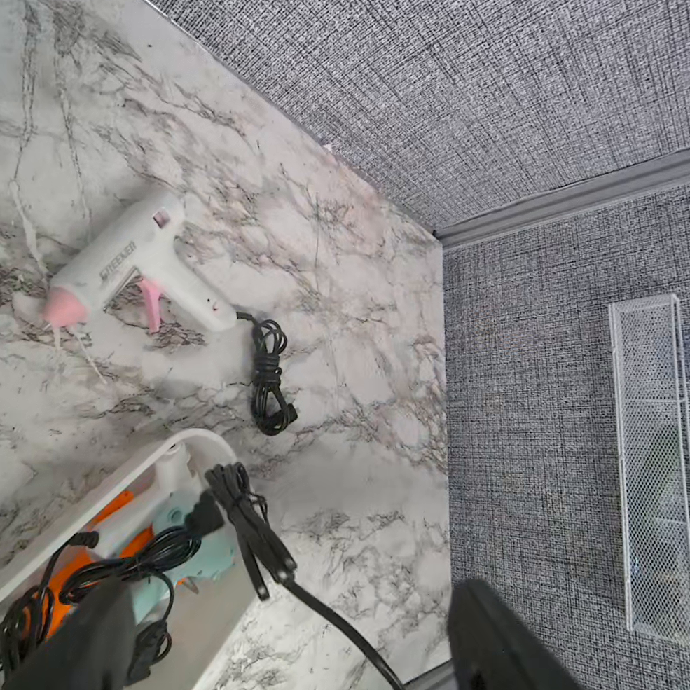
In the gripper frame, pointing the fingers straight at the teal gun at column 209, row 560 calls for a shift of 6.1 centimetres left and 24.6 centimetres down.
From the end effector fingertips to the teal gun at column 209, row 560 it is 32.8 centimetres.
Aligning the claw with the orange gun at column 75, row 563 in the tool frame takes 14.4 centimetres left and 19.0 centimetres down.
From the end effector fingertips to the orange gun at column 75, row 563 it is 28.7 centimetres.
